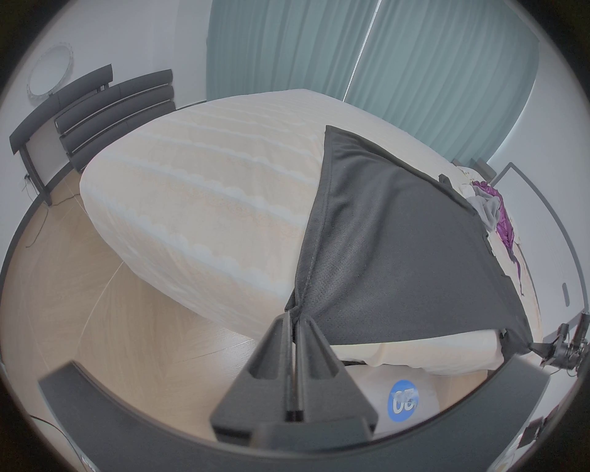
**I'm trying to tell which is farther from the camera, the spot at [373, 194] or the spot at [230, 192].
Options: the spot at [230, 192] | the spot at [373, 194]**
the spot at [373, 194]

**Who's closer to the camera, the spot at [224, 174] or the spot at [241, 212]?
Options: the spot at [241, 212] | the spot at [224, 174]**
the spot at [241, 212]

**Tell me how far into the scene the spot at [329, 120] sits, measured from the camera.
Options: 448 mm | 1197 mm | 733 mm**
448 mm

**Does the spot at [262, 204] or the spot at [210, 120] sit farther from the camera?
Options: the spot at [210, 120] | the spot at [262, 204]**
the spot at [210, 120]

